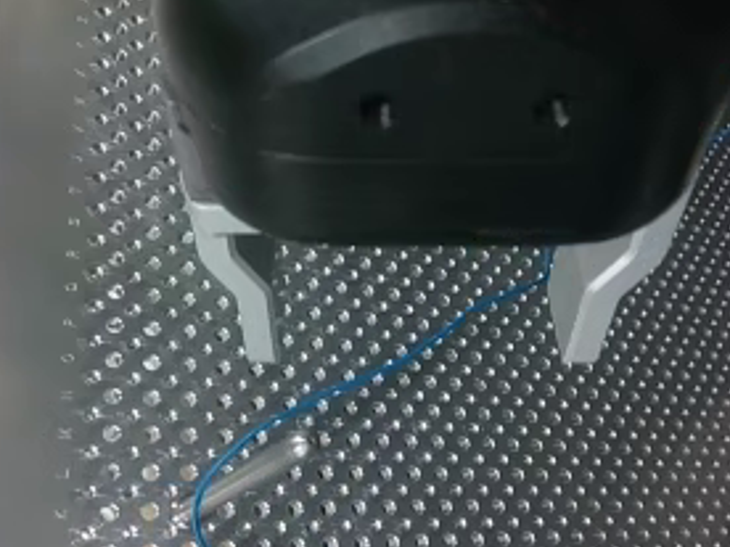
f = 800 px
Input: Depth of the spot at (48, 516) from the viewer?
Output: 0.383 m
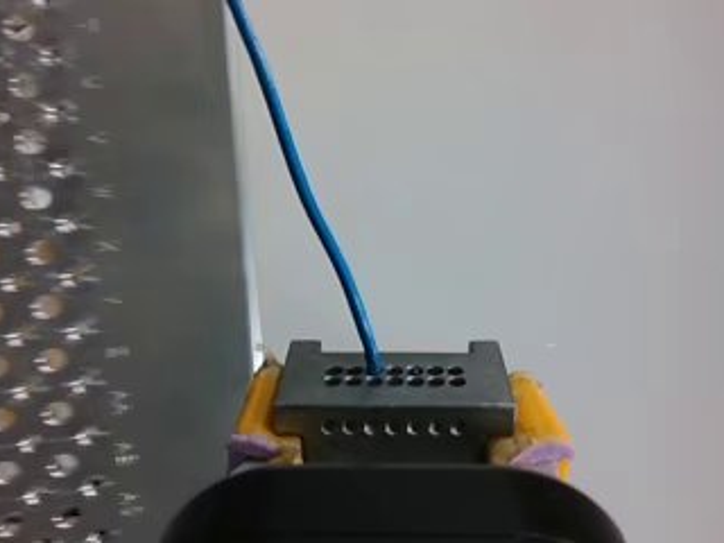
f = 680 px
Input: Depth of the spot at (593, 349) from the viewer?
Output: 0.306 m
